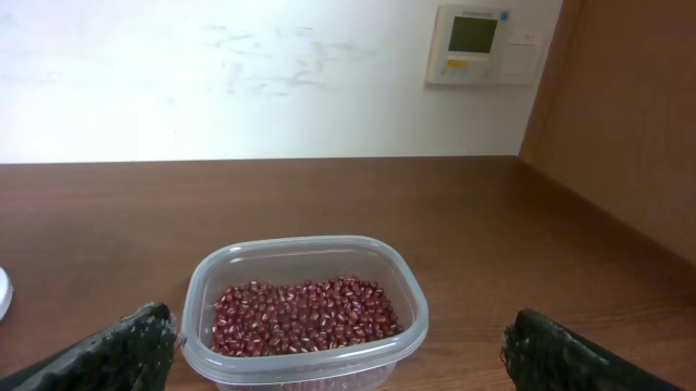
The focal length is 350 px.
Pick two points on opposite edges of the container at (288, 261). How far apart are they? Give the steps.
Physical span ≈ 16.1 cm
Opposite edges: (183, 313), (427, 313)
Span in the image = 427 − 183 = 244 px
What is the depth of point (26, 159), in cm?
53.2
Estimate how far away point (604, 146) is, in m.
0.560
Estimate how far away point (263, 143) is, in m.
0.610
